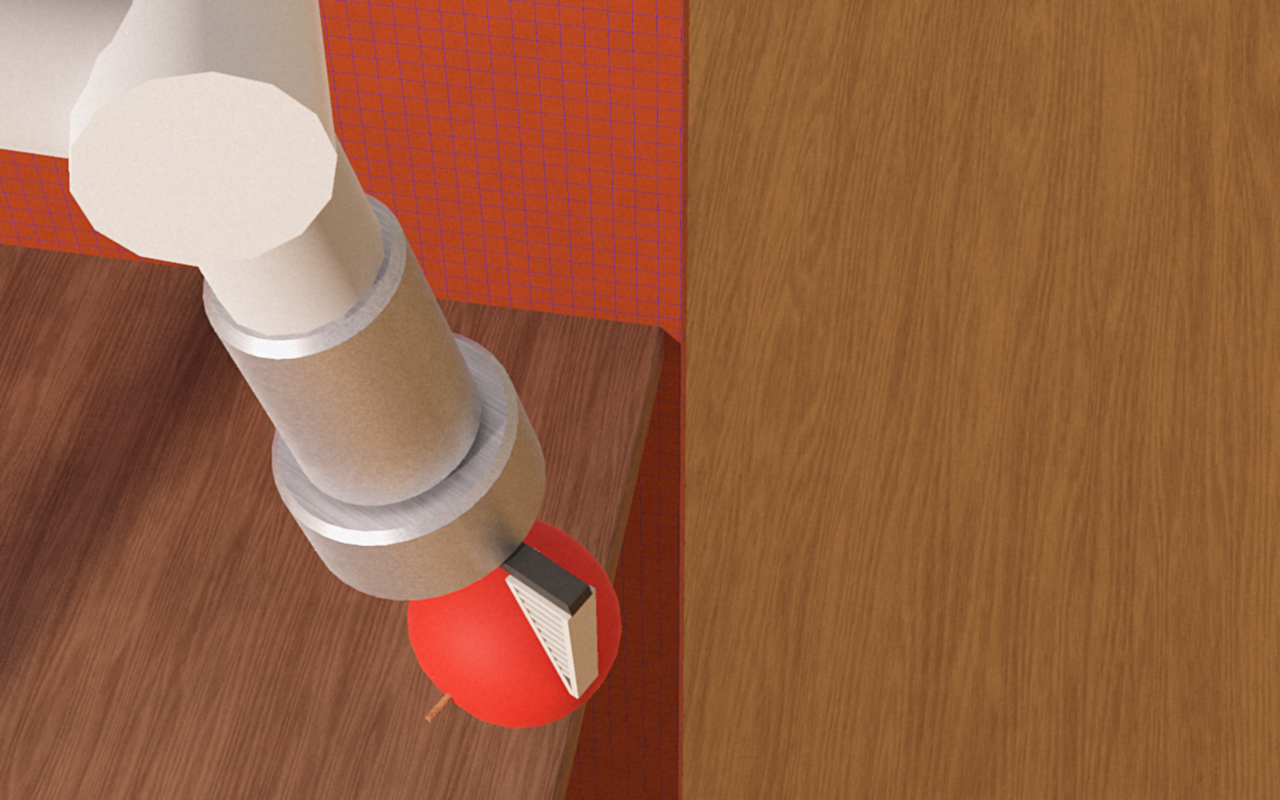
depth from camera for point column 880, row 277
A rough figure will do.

225 centimeters

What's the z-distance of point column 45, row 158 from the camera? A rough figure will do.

128 centimeters

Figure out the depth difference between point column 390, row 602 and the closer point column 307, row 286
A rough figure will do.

63 centimeters

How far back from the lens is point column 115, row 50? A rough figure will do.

48 centimeters

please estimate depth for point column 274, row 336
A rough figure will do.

56 centimeters

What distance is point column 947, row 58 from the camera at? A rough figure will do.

246 centimeters

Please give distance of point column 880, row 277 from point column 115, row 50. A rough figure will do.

181 centimeters

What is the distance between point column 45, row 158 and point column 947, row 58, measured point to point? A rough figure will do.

138 centimeters

